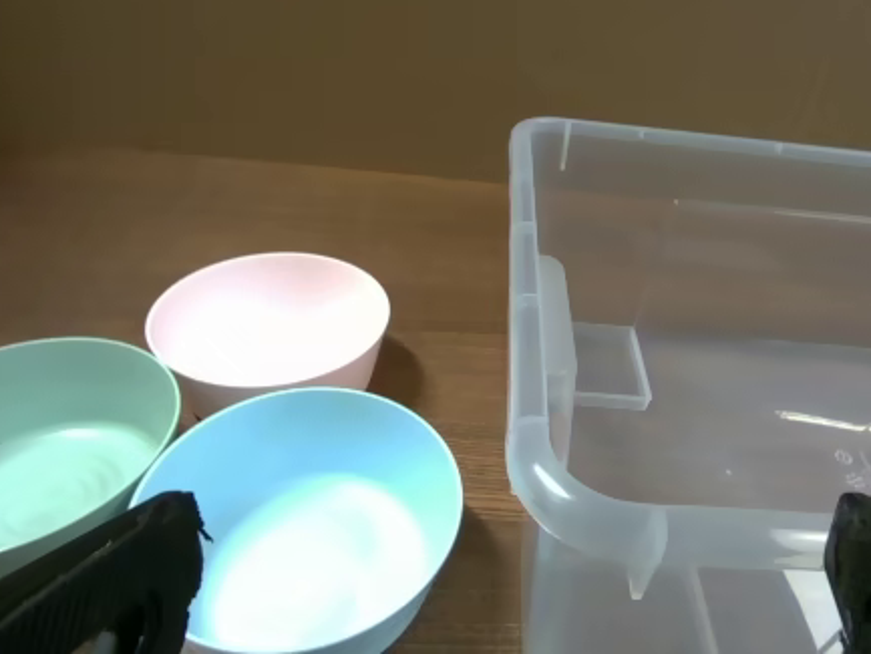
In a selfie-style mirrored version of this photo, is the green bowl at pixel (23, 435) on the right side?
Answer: Yes.
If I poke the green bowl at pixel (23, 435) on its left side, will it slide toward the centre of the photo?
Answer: Yes.
